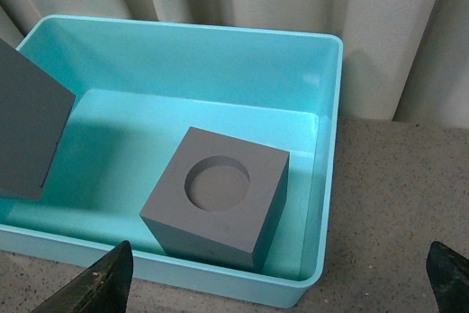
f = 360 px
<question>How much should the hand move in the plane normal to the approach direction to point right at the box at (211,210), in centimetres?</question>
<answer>left by 3.2 cm, down by 9.2 cm</answer>
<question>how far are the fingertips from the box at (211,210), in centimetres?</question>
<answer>17.4 cm</answer>
